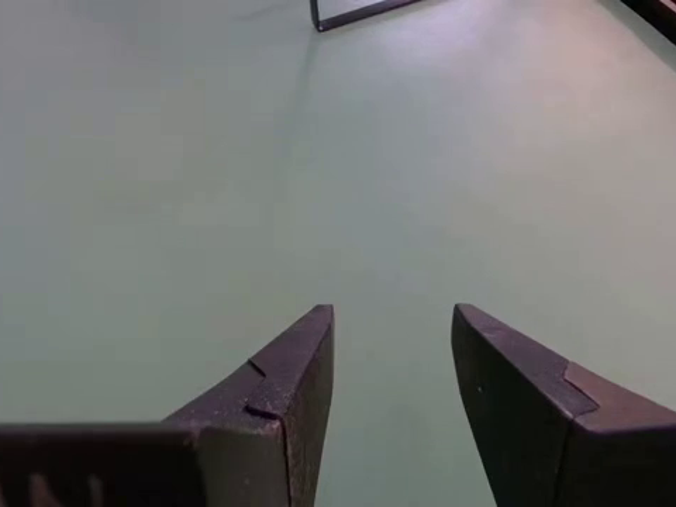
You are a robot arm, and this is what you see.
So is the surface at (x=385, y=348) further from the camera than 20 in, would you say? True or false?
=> False
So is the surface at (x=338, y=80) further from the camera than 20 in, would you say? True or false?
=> False
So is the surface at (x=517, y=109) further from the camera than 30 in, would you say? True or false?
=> False
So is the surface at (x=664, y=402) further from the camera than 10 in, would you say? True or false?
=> False
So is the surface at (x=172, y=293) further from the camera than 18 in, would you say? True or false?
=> False
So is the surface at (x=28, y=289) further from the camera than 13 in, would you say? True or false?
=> False
